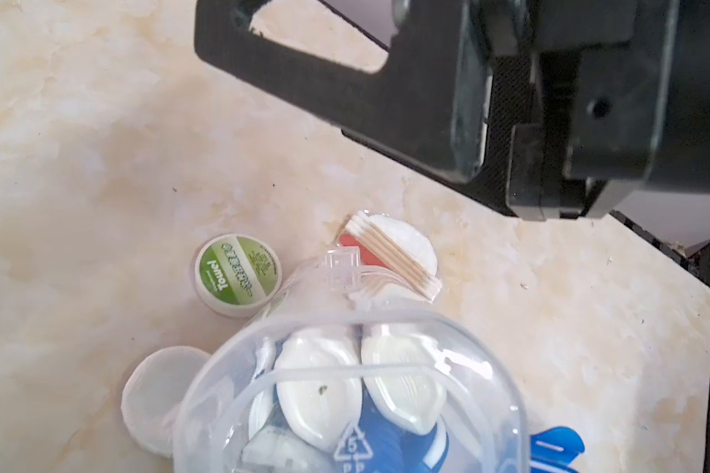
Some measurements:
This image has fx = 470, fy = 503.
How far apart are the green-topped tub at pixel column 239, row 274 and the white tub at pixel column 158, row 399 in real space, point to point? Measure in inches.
Approximately 3.0 inches.

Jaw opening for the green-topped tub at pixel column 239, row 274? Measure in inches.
Maybe 1.9 inches.

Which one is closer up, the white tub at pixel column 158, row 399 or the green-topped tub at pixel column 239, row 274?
Looks like the white tub.

